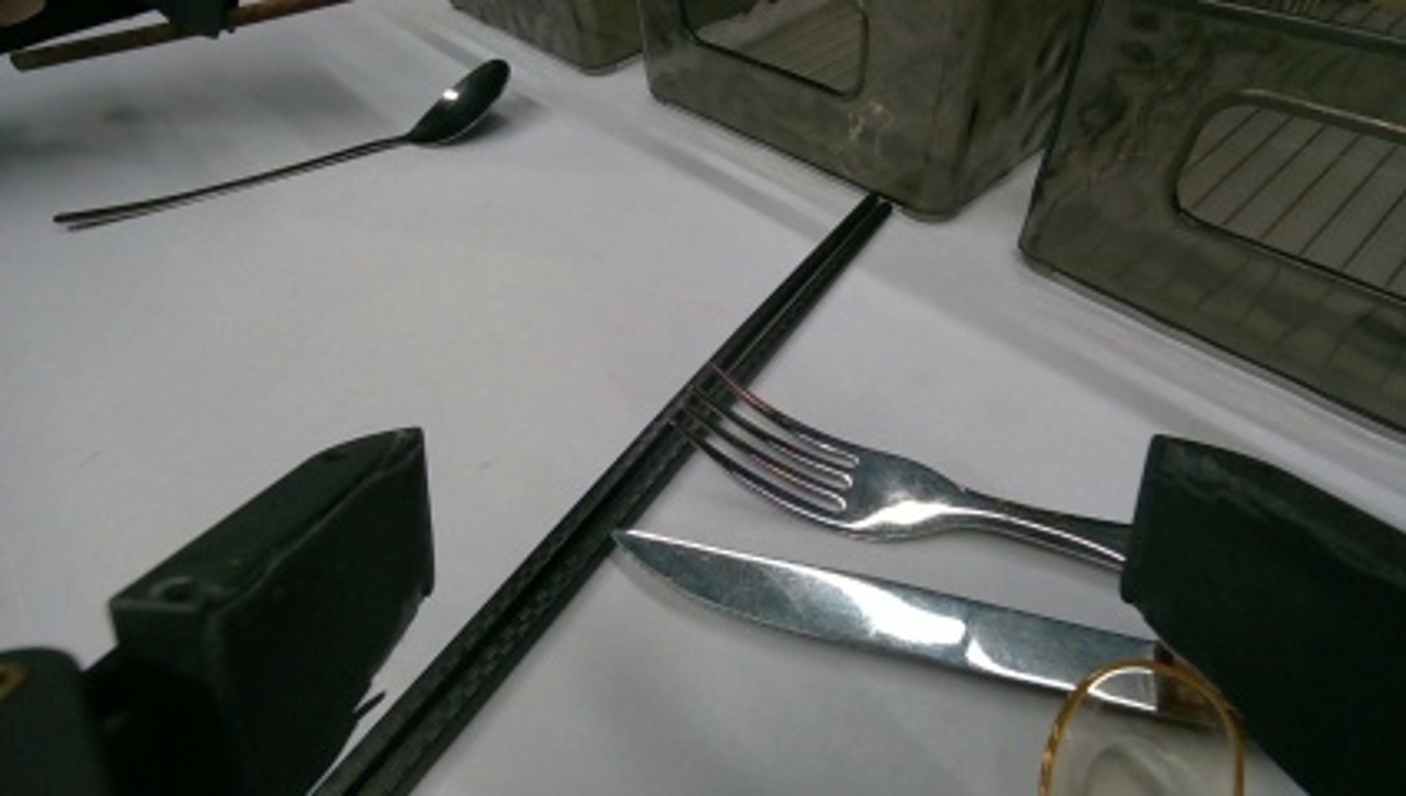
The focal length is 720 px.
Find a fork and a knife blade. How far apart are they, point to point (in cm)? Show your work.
Fork: pixel (877, 495), depth ≈ 16.2 cm
Knife blade: pixel (837, 605), depth ≈ 14.5 cm
Difference in the image plane ≈ 2.3 cm
Depth difference = 16.2 - 14.5 = 1.7 cm
Total distance = √(difference in the image plane² + depth difference²) = √(2.3² + 1.7²) = 2.9 cm
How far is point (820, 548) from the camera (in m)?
0.16
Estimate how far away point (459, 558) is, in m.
0.16
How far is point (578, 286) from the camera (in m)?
0.23
